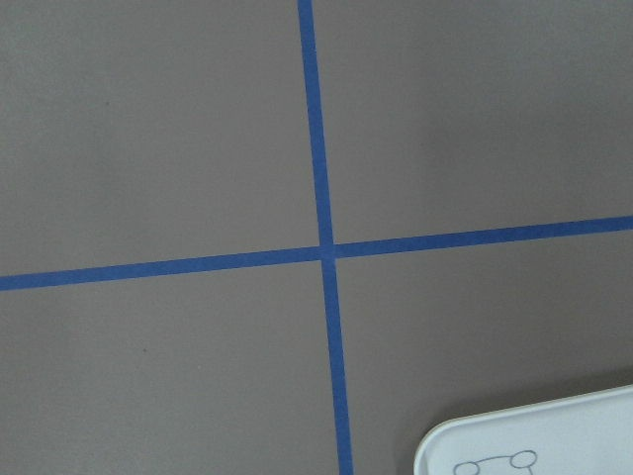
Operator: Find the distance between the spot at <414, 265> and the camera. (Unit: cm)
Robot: 32.3 centimetres
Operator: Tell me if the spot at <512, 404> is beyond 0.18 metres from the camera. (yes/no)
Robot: yes
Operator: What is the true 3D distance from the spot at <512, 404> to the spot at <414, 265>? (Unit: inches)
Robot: 4.7 inches
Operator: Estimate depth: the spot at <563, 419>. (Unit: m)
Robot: 0.322 metres
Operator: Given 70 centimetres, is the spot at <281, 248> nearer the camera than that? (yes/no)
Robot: yes
